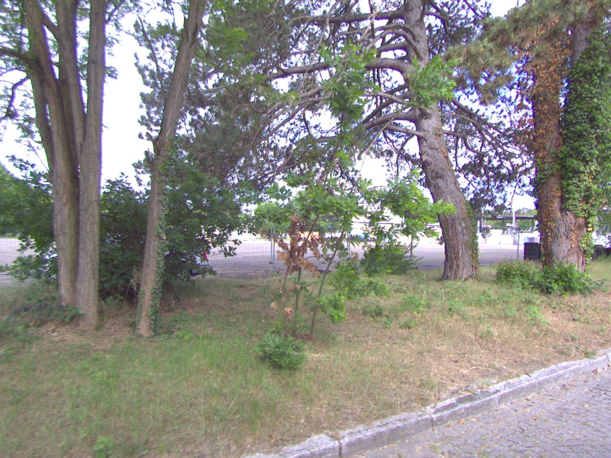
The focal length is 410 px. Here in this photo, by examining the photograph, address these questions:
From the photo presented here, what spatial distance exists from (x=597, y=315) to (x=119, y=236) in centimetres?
798

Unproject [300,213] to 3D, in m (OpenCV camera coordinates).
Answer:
(-0.06, -0.17, 4.68)

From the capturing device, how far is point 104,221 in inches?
262

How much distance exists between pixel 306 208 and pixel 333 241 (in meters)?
1.06

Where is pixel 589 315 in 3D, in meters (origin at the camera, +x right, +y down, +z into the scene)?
(4.33, 1.28, 6.50)

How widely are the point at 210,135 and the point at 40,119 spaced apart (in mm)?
3161

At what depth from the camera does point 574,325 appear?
6.15m

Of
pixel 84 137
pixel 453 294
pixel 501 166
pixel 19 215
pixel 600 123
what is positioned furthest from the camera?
pixel 501 166

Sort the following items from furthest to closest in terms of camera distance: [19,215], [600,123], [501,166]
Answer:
[501,166] > [600,123] > [19,215]

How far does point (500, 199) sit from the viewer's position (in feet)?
57.2

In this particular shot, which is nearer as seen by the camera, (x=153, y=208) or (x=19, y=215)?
(x=153, y=208)

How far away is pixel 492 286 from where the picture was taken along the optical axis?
8672 mm

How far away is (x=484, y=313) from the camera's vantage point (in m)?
6.48

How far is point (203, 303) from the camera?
7.27 meters

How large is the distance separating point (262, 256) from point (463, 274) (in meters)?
13.1

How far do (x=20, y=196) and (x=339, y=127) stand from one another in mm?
4483

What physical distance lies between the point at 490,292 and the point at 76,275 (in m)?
7.12

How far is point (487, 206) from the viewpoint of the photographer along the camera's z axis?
17.3 metres

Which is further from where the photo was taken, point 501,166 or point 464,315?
point 501,166

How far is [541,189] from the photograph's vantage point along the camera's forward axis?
9691 millimetres

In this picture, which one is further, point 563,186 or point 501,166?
point 501,166

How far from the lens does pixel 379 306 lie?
23.0ft

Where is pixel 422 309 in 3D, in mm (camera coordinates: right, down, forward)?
(1853, 1235, 6665)
